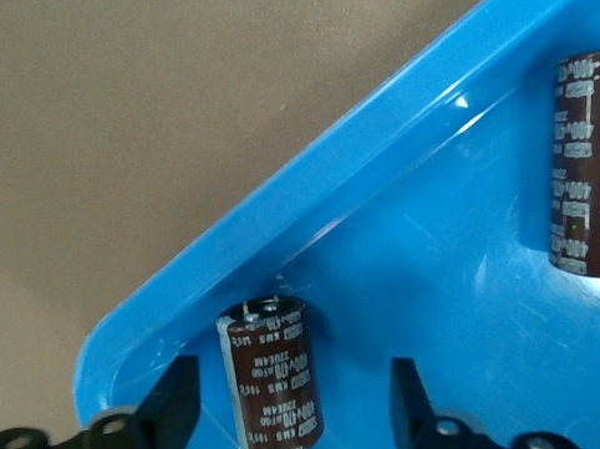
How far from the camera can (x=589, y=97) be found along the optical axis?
12.3 cm

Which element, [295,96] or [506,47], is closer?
[506,47]

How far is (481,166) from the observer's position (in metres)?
0.153

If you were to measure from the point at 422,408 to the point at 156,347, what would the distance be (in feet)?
0.284

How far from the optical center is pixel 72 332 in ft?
0.644

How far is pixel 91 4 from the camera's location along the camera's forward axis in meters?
0.171

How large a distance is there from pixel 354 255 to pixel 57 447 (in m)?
0.100

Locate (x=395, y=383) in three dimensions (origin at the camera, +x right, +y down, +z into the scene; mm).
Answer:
(29, 48, 145)

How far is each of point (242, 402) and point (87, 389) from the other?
5.1cm

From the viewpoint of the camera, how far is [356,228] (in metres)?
0.164

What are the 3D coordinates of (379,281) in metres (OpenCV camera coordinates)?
(0.028, 0.020, 0.167)

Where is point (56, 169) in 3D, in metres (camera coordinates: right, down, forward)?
(-0.092, -0.021, 0.185)

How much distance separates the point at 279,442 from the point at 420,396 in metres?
0.050

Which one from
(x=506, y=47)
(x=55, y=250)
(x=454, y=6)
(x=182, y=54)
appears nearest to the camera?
(x=506, y=47)

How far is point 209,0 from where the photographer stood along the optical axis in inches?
6.42

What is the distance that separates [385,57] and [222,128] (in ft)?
0.199

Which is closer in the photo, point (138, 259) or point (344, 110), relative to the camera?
point (344, 110)

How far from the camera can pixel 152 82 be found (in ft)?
0.564

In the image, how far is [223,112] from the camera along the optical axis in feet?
0.554

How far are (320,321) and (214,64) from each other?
0.321ft

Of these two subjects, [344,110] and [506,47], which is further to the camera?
[344,110]

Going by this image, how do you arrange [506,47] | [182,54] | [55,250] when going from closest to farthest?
[506,47] → [182,54] → [55,250]

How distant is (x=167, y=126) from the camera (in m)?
0.174
